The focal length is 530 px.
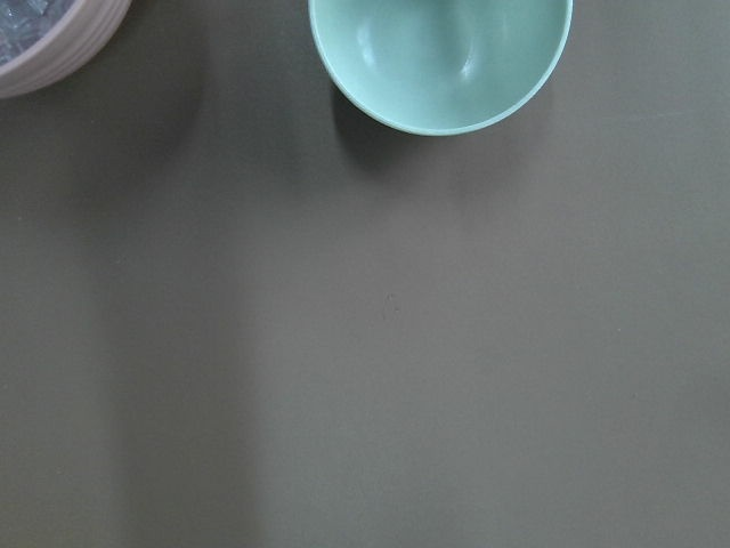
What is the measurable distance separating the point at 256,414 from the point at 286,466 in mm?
40

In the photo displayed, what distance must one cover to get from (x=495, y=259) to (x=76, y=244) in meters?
0.266

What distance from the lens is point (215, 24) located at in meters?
0.325

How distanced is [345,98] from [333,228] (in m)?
0.081

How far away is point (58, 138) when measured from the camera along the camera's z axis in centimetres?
32.7

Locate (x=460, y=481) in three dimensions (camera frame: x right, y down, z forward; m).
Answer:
(0.062, 0.138, 0.349)

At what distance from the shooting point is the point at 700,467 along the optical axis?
0.352m

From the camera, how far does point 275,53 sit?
0.327m

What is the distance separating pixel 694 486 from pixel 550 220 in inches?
8.08

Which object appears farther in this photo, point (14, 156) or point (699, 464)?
point (699, 464)

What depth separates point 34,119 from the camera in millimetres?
326

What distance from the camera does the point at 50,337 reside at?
33.6 centimetres

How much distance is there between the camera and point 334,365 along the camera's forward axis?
13.46 inches

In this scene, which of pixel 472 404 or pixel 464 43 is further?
pixel 472 404

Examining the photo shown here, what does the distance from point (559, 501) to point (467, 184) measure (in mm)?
219

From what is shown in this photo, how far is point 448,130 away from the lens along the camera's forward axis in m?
0.275

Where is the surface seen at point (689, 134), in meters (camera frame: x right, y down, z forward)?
(0.206, -0.088, 0.335)

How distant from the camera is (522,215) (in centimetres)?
33.7

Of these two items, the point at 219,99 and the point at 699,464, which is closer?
the point at 219,99

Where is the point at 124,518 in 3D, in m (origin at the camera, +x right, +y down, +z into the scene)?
(-0.159, 0.162, 0.346)

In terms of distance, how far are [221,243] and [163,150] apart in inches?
2.68
